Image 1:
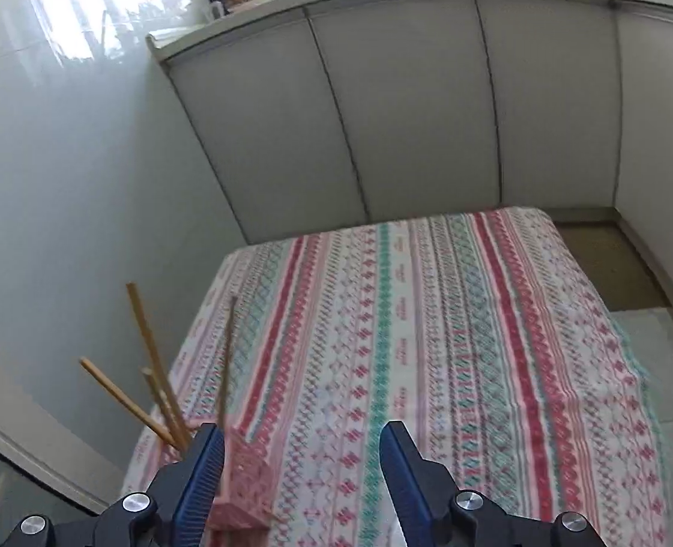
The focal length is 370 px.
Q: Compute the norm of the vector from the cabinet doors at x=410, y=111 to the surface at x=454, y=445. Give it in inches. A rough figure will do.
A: 32
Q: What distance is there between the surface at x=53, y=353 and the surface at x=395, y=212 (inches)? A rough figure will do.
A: 37
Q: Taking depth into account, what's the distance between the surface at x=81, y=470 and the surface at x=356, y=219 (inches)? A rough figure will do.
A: 38
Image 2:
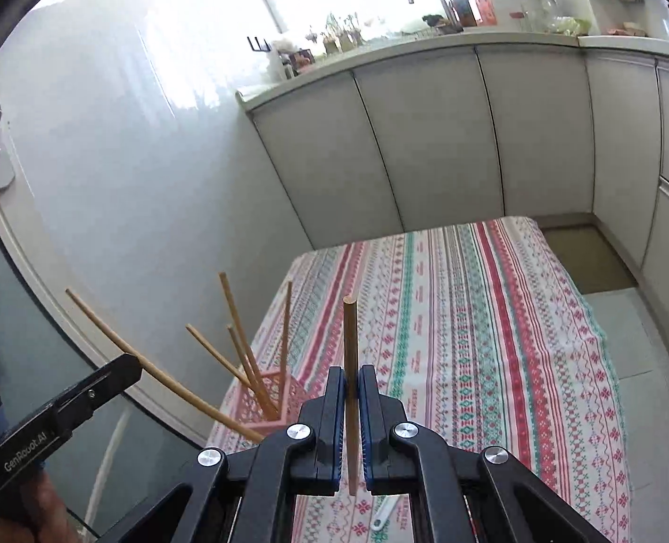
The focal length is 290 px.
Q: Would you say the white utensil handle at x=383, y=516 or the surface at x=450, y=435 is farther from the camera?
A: surface at x=450, y=435
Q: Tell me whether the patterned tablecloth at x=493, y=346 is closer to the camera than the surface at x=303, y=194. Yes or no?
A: yes
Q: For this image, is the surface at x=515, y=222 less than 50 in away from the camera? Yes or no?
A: yes
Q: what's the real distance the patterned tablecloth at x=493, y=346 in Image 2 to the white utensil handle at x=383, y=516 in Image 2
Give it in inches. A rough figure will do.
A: 11
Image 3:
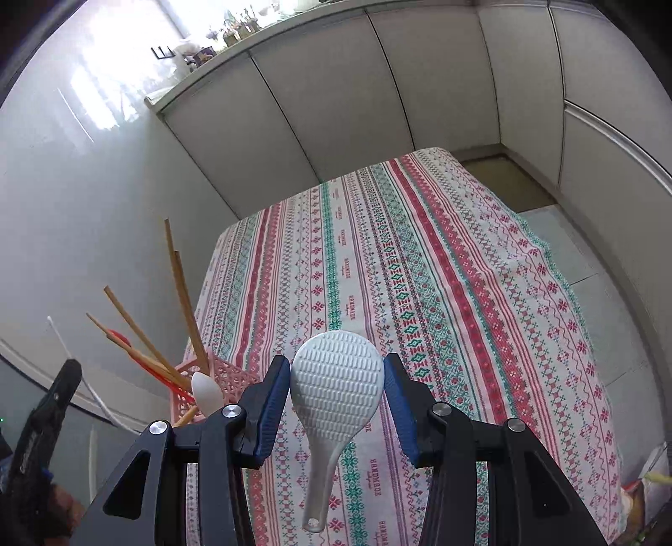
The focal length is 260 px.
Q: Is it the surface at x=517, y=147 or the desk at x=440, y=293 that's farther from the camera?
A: surface at x=517, y=147
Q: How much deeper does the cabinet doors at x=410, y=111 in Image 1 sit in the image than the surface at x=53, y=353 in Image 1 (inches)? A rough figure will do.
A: 17
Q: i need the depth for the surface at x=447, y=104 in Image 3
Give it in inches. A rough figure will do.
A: 28
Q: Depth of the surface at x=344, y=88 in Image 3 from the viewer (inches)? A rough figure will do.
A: 26
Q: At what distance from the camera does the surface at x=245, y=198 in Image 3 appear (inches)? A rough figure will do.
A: 39
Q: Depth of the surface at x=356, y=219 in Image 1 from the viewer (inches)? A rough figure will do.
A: 44
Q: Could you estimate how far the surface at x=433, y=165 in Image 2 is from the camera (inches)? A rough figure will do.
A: 36
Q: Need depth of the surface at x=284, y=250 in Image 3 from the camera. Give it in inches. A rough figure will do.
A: 19
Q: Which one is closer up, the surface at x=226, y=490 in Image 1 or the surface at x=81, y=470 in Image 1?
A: surface at x=226, y=490 in Image 1
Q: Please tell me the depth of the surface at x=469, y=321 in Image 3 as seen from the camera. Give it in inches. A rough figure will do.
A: 11
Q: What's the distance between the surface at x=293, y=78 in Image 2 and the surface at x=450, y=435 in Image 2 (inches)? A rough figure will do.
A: 41
